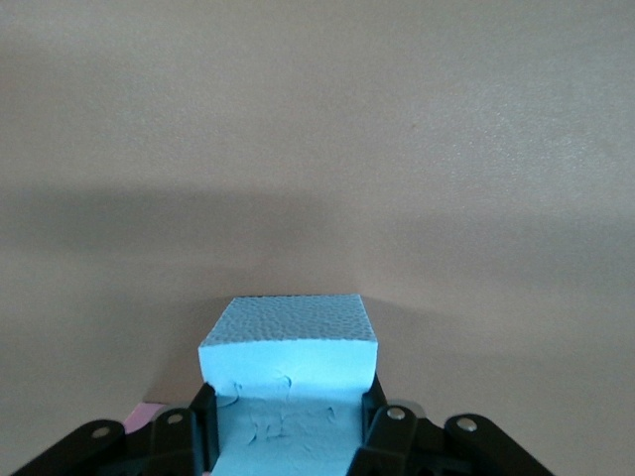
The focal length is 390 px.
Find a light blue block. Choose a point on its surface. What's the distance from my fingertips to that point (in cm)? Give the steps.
Where the fingertips would meet: at (294, 379), depth ≈ 16.4 cm
Light blue block: at (290, 361), depth ≈ 12.1 cm
Ahead = object depth - fingertip depth = 12.1 - 16.4 = -4.3 cm
Right of the fingertips ≈ 0.1 cm
Down from the fingertips ≈ -2.1 cm
Distance = √(ahead² + right² + down²) = √((-4.3)² + 0.1² + (-2.1)²) = 4.8 cm
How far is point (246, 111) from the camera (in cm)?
17.3
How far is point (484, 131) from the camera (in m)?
0.17
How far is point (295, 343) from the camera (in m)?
0.12
